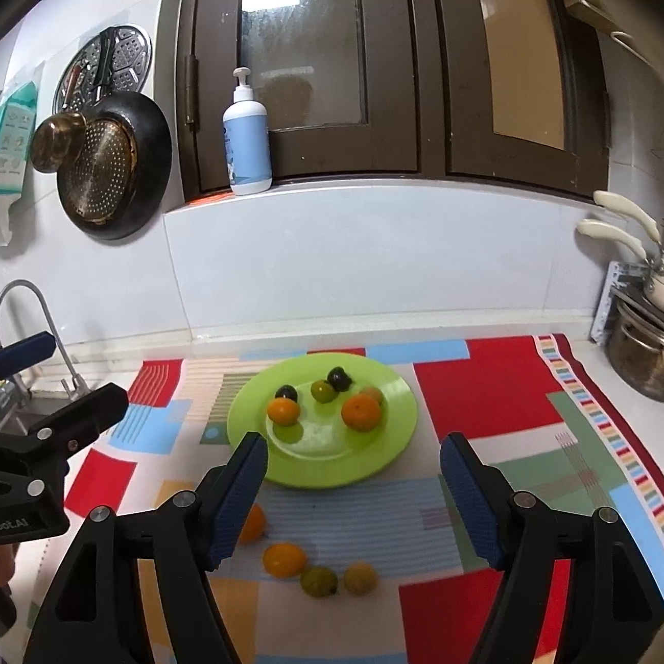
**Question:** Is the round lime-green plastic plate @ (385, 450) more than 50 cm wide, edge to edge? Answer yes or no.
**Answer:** No

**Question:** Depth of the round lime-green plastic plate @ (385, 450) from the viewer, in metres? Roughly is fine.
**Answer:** About 0.30 m

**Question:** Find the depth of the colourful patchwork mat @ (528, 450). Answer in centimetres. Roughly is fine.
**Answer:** About 30 cm

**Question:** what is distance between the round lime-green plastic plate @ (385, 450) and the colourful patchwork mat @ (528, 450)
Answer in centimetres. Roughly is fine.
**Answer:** About 16 cm

